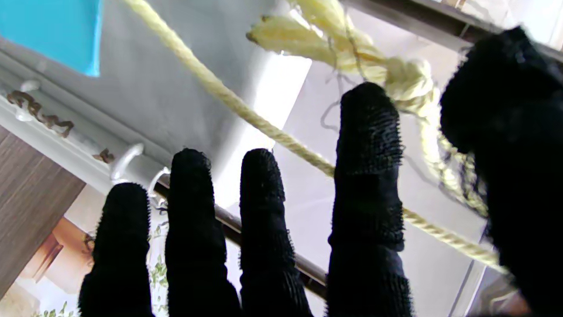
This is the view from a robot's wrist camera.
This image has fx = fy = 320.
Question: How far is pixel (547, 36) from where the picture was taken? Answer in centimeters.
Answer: 49.9

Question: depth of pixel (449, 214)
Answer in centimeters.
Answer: 43.2

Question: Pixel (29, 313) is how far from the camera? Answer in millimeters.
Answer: 467

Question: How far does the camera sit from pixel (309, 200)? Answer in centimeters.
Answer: 44.7

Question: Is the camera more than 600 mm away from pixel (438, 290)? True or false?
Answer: False.

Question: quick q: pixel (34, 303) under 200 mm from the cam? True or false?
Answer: False.

